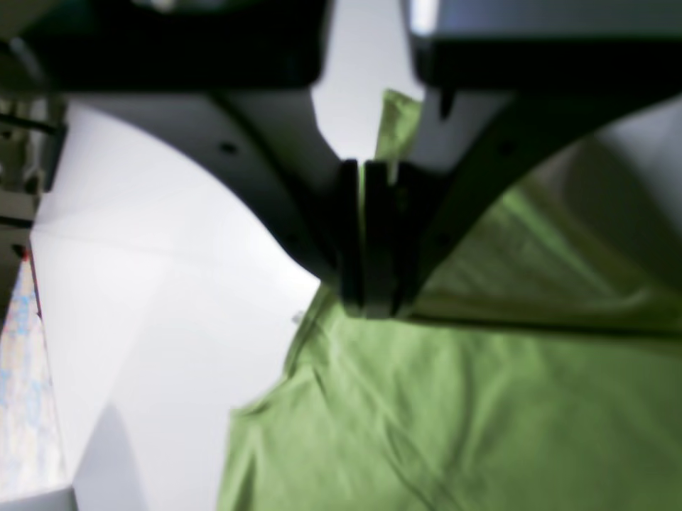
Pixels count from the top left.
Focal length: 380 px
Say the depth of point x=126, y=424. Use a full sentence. From the lens, point x=126, y=424 is about 49.4 centimetres away.
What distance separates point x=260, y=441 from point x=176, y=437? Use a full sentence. The 3D distance between point x=260, y=441 and point x=176, y=437 comes to 14.5 centimetres.
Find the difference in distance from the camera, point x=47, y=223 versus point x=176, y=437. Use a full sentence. Along the optical axis, point x=47, y=223 lies beyond point x=176, y=437 by 43.7 centimetres.
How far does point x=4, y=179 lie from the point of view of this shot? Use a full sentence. The depth of point x=4, y=179 is 380.5 centimetres.
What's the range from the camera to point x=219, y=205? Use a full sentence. The depth of point x=219, y=205 is 40.3 centimetres.
